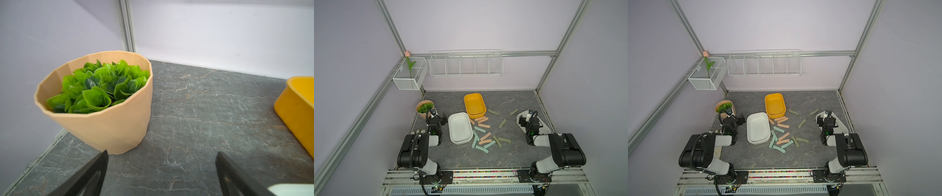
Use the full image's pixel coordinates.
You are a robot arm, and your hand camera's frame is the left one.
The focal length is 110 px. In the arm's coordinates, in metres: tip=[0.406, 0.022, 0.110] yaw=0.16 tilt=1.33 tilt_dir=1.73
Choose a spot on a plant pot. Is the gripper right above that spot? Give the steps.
Plant pot: at (105, 119)
Going straight down, the gripper lands at: (158, 188)
Error right in the image ≈ -0.050 m
Error up in the image ≈ 0.026 m
Image right, in the arm's axes = (cos(yaw), sin(yaw)) = (cos(0.16), sin(0.16)) = (0.987, 0.159)
Image up, in the arm's axes = (-sin(yaw), cos(yaw)) = (-0.159, 0.987)
Move = error right × image right + error up × image up = -0.050 × (0.987, 0.159) + 0.026 × (-0.159, 0.987) = (-0.053, 0.018) m
Target = tip + move = (0.406, 0.022) + (-0.053, 0.018) = (0.353, 0.040) m
Length of the move = √((-0.053)² + 0.018²) = 0.056 m
Lined up (within 0.02 m)? 0.056 ≥ 0.02, so no
